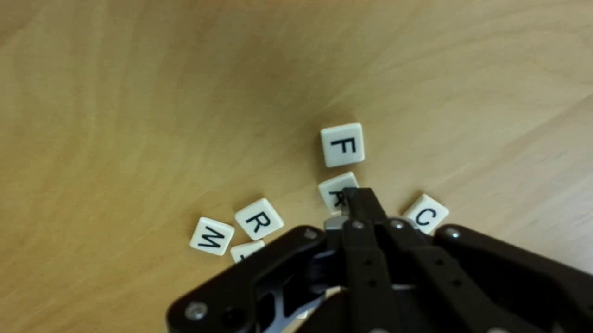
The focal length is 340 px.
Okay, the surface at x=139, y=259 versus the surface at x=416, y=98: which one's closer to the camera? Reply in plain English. Of the surface at x=139, y=259 and the surface at x=416, y=98, the camera is closer to the surface at x=416, y=98.
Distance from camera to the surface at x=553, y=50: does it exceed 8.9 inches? No
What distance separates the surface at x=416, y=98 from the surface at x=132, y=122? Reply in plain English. In the real scene, the surface at x=416, y=98 and the surface at x=132, y=122 are separated by 4.9 inches, point to point.
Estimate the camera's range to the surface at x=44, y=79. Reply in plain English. From where the picture was taken, the surface at x=44, y=79 is about 5.4 inches away.
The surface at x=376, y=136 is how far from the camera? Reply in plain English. The surface at x=376, y=136 appears at a camera distance of 6.3 inches.
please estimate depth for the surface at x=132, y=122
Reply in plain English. The image puts the surface at x=132, y=122 at a depth of 5.8 inches.
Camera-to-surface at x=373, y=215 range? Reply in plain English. The depth of the surface at x=373, y=215 is 5.4 inches.
